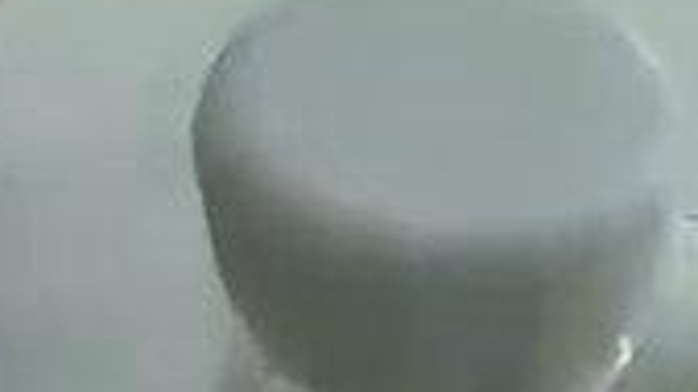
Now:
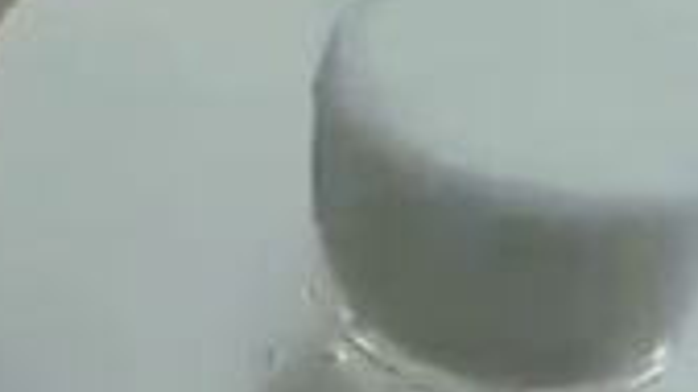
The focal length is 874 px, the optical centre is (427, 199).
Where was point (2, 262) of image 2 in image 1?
[42, 105]
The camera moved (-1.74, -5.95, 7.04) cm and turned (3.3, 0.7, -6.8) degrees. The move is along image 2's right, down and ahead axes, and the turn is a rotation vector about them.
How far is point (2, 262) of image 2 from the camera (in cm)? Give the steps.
Match in image 1: (42, 105)
Lens distortion: too large to triangulate
Estimated depth: about 26.6 cm
